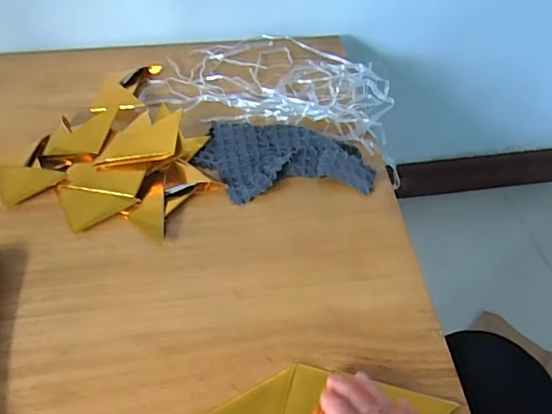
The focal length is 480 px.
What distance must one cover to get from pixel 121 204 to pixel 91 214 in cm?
3.2

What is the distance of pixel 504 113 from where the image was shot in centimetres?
97.7

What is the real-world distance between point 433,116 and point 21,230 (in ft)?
2.598

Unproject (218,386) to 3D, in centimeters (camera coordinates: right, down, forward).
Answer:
(-4.9, 15.2, 40.7)

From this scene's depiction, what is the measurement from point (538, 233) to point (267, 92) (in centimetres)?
73.8

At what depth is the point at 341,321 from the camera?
440mm

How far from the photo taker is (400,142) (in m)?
1.023

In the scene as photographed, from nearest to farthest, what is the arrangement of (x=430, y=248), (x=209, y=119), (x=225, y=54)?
1. (x=209, y=119)
2. (x=225, y=54)
3. (x=430, y=248)

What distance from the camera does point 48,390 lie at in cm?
40.6

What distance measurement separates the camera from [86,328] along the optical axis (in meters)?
0.440

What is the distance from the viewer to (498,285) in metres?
1.065

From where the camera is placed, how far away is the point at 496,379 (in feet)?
1.478

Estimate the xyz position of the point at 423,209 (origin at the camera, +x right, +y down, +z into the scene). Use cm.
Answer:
(35.8, 0.7, 115.2)

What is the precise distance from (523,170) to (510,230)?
170mm

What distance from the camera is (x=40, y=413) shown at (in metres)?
0.394

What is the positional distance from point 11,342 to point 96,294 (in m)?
0.080

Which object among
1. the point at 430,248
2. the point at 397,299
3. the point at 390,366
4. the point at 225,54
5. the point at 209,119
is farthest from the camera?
the point at 430,248

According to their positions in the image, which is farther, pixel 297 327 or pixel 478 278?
pixel 478 278

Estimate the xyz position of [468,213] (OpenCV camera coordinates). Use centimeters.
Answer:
(45.2, 1.4, 111.5)

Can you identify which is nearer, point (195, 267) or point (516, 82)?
point (195, 267)

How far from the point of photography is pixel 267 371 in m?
0.414

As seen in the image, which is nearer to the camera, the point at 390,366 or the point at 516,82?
the point at 390,366

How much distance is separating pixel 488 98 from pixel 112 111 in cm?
73.2
